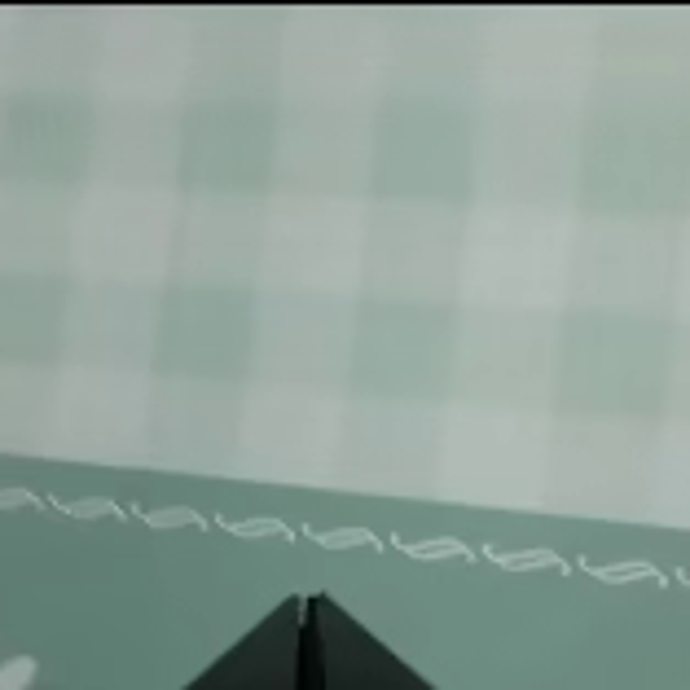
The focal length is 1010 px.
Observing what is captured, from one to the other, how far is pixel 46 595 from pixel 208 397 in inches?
4.23

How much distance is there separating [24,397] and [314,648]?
0.927 ft

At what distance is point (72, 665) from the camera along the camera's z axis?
0.402 m

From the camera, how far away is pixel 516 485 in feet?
1.271

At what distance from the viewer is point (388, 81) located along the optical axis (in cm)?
40.5

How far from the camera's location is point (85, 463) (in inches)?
16.18

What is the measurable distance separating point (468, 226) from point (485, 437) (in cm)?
8.2

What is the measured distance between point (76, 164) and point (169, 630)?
195 mm

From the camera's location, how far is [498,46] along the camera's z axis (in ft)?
1.311

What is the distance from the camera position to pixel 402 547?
39.1cm

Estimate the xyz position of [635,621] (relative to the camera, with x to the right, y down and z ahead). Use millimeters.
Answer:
(109, 104, 378)

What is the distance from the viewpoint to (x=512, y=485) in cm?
38.8

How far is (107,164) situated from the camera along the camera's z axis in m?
0.417

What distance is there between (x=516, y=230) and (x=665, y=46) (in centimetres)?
8.6

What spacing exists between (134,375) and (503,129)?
175 mm

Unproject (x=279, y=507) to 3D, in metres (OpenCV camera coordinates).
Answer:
(-0.026, 0.065, 0.399)

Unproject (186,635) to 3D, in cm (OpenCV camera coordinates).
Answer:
(-6.4, 11.8, 39.8)

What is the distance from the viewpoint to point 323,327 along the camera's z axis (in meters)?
0.403
